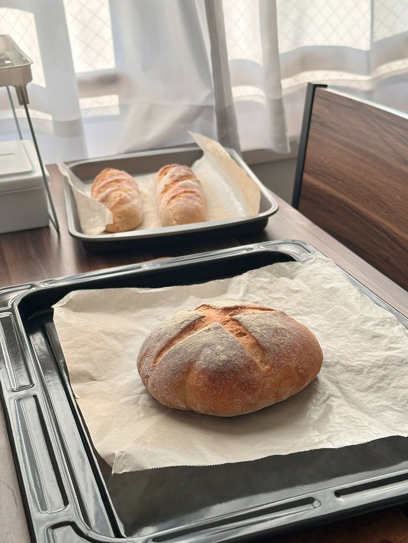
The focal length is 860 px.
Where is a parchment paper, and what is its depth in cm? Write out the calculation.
Position in the image: (207, 170)
Edge pixels: (76, 204), (254, 181)
Size in pixels = √((254 - 76)² + (204 - 181)²) = 179 px
Real size ≈ 26.2 cm
Depth = focal length · real size / size in pixels = 860 · 26.2 / 179 = 125.9 cm
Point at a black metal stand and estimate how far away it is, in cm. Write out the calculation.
Position in the image: (24, 104)
Edge pixels: (16, 86), (58, 230)
Size in pixels = √((58 - 16)² + (230 - 86)²) = 150 px
Real size ≈ 19.8 cm
Depth = focal length · real size / size in pixels = 860 · 19.8 / 150 = 113.5 cm
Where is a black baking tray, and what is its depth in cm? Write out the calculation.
Position in the image: (161, 233)
Edge pixels: (66, 200), (277, 207)
Size in pixels = √((277 - 66)² + (207 - 200)²) = 211 px
Real size ≈ 27.9 cm
Depth = focal length · real size / size in pixels = 860 · 27.9 / 211 = 113.7 cm
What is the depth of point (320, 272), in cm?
98.4
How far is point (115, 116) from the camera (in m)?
1.539
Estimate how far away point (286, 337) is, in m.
0.847
